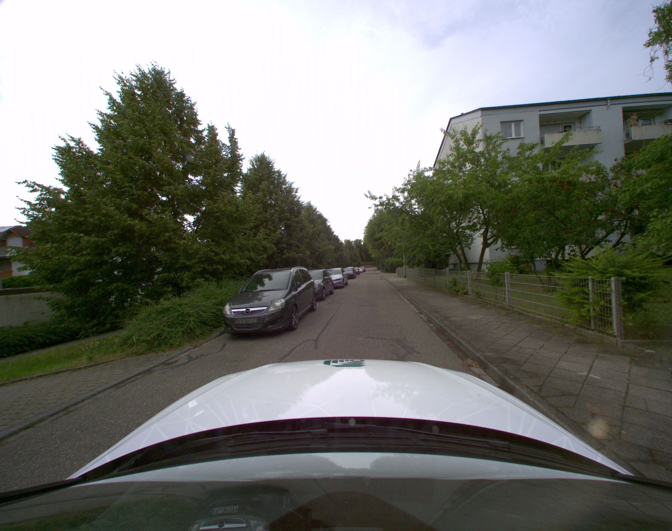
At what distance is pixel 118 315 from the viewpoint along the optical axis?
9.28 metres

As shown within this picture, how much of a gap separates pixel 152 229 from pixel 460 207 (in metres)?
13.3

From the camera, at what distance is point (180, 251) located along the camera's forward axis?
814cm

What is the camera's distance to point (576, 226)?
6.70 meters

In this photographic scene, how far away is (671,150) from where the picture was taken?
8.85 feet

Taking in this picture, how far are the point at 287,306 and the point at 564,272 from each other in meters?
5.69

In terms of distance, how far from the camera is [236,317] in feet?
18.7

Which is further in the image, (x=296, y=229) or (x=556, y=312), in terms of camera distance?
(x=296, y=229)

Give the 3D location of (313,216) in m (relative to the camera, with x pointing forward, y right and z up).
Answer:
(33.19, -3.63, 6.25)

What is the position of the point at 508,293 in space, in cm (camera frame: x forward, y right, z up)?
(662, 442, -78)

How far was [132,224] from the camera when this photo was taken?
764 cm

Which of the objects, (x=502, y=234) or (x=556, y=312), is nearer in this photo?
(x=556, y=312)

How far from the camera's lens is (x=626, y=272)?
3.75 meters

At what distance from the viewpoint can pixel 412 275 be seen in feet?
69.7

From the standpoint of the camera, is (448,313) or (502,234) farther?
(502,234)

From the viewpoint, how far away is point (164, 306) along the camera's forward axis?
20.5 ft

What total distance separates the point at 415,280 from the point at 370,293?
7129mm

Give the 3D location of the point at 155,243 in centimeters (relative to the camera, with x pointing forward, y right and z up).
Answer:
(828, -610, 67)

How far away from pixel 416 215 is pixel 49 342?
17.6m

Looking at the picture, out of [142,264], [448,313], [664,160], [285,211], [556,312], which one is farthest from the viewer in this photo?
[285,211]

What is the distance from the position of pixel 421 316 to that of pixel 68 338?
15.3 metres

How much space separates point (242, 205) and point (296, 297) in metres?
5.11

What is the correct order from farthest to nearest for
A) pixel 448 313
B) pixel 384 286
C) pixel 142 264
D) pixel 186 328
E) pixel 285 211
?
pixel 285 211 > pixel 384 286 > pixel 142 264 > pixel 448 313 > pixel 186 328
